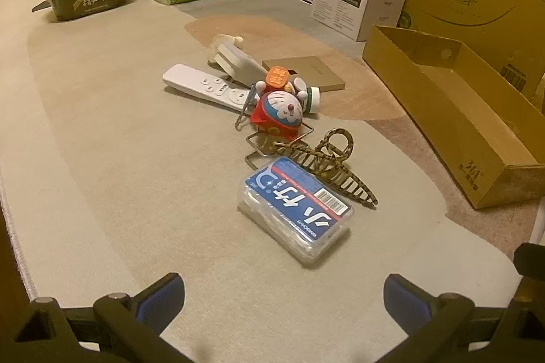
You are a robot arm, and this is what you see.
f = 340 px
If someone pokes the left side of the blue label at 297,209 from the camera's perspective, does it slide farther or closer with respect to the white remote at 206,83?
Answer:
Farther.
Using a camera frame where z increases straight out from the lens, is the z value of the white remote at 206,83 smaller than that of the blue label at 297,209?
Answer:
No.
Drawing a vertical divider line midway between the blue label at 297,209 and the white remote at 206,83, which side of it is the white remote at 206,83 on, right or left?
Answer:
Left.
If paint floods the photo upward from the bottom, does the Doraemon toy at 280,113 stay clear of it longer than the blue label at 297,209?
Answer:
Yes.
